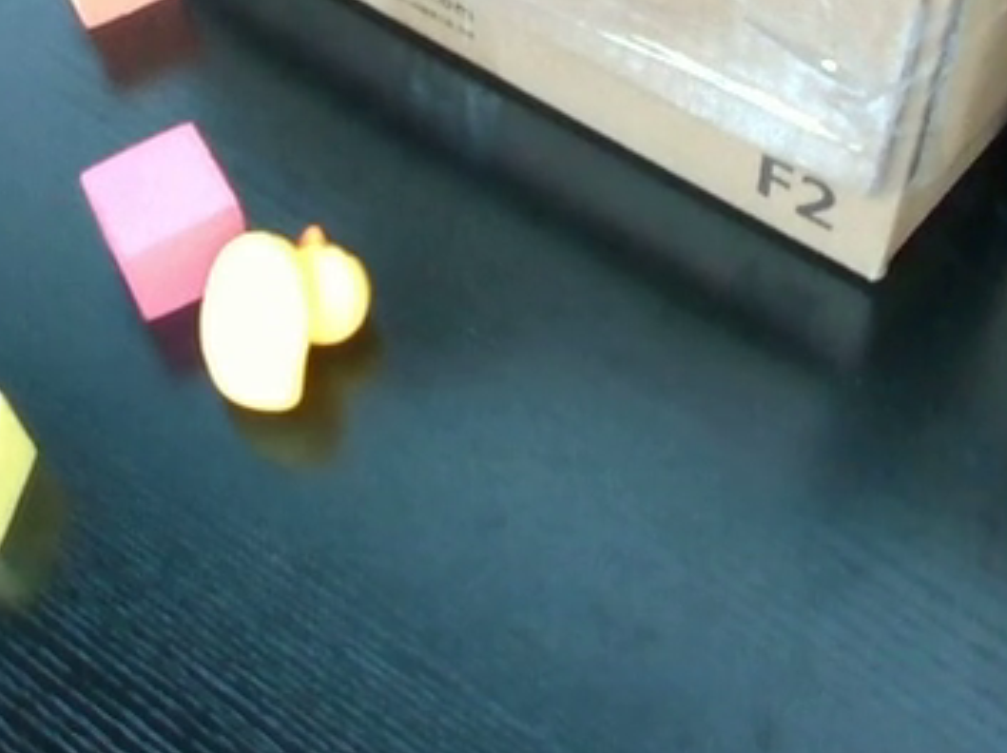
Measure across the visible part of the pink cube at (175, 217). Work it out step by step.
Actual size ≈ 3.9 cm
Edges: (110, 250), (230, 190)
Size in the image = √((230 − 110)² + (250 − 190)²) = 134 px
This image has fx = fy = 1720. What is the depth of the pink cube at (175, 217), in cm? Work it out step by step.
Depth = focal length × actual size / size in the image = 1720 × 3.9 / 134 = 50.1 cm
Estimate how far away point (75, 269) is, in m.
0.537
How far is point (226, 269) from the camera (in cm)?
48.3
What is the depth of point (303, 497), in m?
0.477
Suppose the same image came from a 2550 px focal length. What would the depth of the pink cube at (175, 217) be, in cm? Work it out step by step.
Depth = focal length × actual size / size in the image = 2550 × 3.9 / 134 = 74.2 cm
